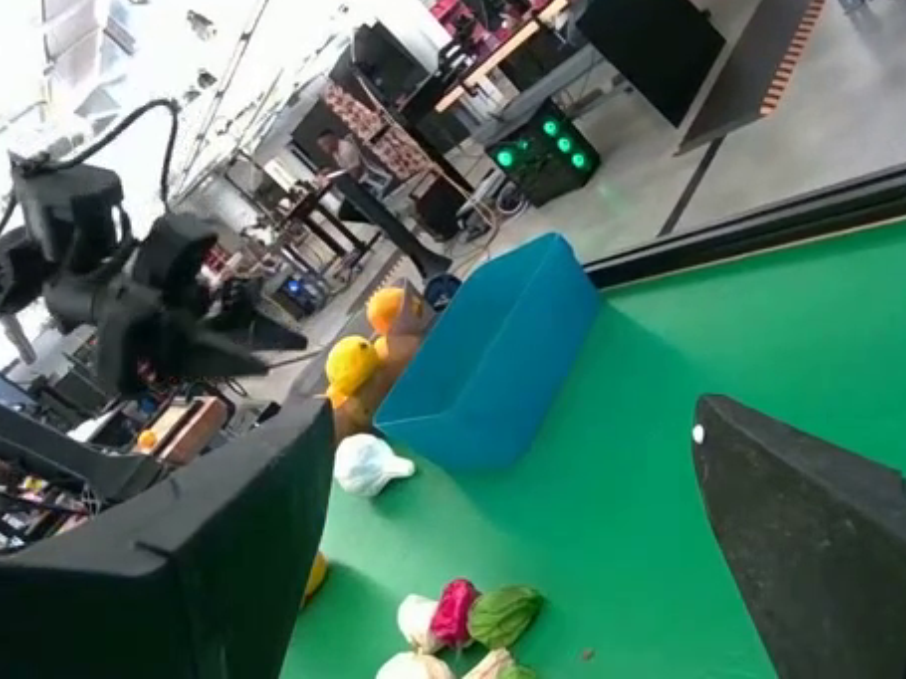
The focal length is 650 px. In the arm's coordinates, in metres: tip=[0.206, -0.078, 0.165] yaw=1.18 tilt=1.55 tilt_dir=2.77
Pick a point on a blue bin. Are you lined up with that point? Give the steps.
Blue bin: pixel (466, 403)
Spot straight below the gripper: below the image
Error right in the image ≈ -0.111 m
Error up in the image ≈ 0.281 m
Image right, in the arm's axes = (cos(yaw), sin(yaw)) = (cos(1.18), sin(1.18)) = (0.381, 0.925)
Image up, in the arm's axes = (-sin(yaw), cos(yaw)) = (-0.925, 0.381)
Move = error right · image right + error up · image up = -0.111 · (0.381, 0.925) + 0.281 · (-0.925, 0.381) = (-0.302, 0.004) m
Goal = tip + move = (0.206, -0.078) + (-0.302, 0.004) = (-0.096, -0.074) m
Distance to move = √((-0.302)² + 0.004²) = 0.302 m
Lined up (within 0.02 m)? 0.302 ≥ 0.02, so no
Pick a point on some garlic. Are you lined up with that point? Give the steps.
Garlic: pixel (419, 608)
Spot straight below the gripper: below the image
Error right in the image ≈ -0.185 m
Error up in the image ≈ 0.182 m
Image right, in the arm's axes = (cos(yaw), sin(yaw)) = (cos(1.18), sin(1.18)) = (0.381, 0.925)
Image up, in the arm's axes = (-sin(yaw), cos(yaw)) = (-0.925, 0.381)
Move = error right · image right + error up · image up = -0.185 · (0.381, 0.925) + 0.182 · (-0.925, 0.381) = (-0.239, -0.102) m
Goal = tip + move = (0.206, -0.078) + (-0.239, -0.102) = (-0.033, -0.180) m
Distance to move = √((-0.239)² + (-0.102)²) = 0.260 m
Lined up (within 0.02 m)? 0.260 ≥ 0.02, so no
